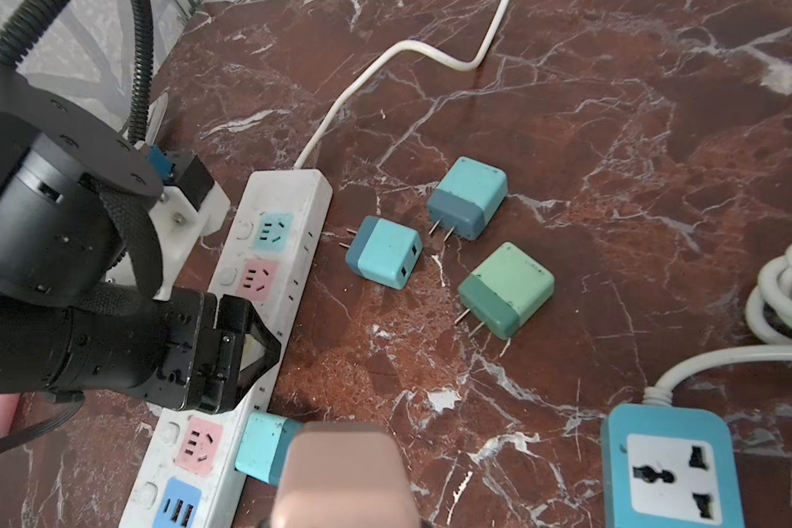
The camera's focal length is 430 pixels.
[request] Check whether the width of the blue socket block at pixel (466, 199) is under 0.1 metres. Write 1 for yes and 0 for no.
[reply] 1
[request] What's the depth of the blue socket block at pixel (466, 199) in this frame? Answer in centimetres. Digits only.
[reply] 30.9
